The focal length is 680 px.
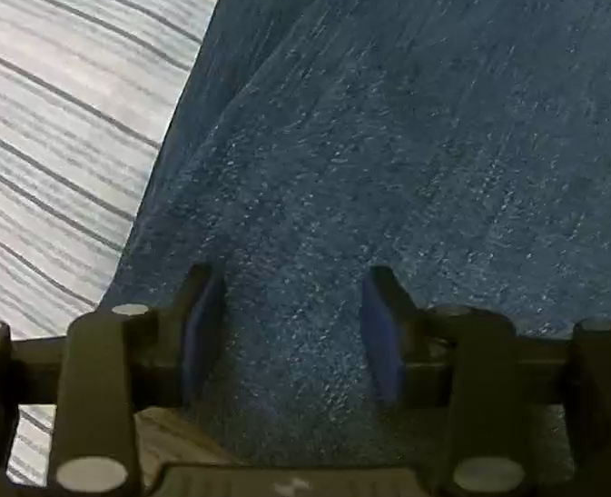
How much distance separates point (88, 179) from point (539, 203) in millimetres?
124

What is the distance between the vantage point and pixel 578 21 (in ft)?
0.593

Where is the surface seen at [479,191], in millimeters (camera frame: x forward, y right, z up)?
(170, 45, 14)

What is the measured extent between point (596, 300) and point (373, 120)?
0.077 meters

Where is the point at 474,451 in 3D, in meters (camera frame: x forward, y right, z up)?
(0.070, 0.018, -0.023)

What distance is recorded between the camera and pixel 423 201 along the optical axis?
0.553ft

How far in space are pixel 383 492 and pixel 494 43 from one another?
0.147 meters

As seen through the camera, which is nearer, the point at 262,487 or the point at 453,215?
the point at 262,487

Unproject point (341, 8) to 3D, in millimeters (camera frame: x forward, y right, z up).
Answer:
(177, 10, 65)

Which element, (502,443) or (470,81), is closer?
(502,443)

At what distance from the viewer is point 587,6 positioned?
0.596 ft

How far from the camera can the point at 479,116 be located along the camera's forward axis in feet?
0.571

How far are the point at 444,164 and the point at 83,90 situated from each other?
105 millimetres

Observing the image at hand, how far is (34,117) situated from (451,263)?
0.126 metres

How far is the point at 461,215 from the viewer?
16.8 cm

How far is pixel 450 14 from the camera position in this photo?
0.178 m

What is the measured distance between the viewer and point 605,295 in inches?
6.62

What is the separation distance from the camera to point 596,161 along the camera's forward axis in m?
0.175

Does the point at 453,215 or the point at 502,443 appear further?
the point at 453,215

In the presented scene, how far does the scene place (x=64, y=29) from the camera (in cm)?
19.0
